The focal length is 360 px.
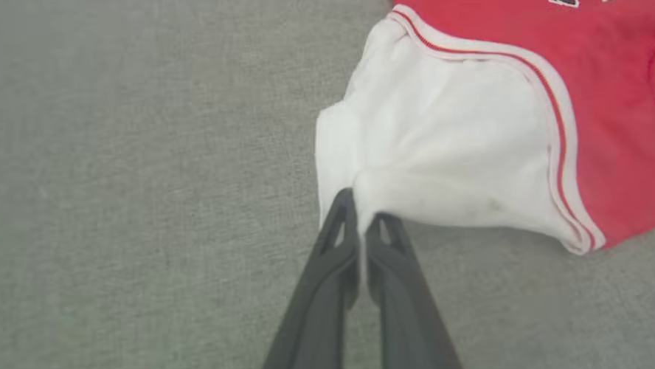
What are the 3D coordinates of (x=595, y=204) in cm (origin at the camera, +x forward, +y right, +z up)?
(14.9, 12.2, -0.9)

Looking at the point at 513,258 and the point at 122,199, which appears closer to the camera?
the point at 513,258

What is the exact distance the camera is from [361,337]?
14.4 cm

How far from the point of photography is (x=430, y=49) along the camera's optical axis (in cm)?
18.1

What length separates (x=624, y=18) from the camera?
185 millimetres

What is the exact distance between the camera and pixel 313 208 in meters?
0.169

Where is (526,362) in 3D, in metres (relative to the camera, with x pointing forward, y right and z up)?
(0.135, 0.079, -0.072)

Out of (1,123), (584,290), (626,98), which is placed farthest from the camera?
(1,123)

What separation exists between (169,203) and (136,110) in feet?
0.210

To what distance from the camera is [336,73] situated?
203 millimetres

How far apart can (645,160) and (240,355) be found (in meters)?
0.208

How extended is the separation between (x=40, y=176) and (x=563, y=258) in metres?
0.256

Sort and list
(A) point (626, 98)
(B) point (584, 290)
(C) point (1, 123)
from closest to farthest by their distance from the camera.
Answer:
(B) point (584, 290) < (A) point (626, 98) < (C) point (1, 123)

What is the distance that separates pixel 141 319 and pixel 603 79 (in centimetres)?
25.4

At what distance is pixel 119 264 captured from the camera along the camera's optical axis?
172mm

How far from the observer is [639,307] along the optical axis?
13.6cm

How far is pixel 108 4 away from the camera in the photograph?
0.262 meters

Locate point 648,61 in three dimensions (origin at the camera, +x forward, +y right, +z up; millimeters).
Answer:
(180, 187, 72)

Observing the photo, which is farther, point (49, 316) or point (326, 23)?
point (326, 23)

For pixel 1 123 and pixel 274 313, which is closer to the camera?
pixel 274 313

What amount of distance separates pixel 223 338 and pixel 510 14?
229mm

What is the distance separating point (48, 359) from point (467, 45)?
236 mm

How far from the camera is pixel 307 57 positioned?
21.1cm
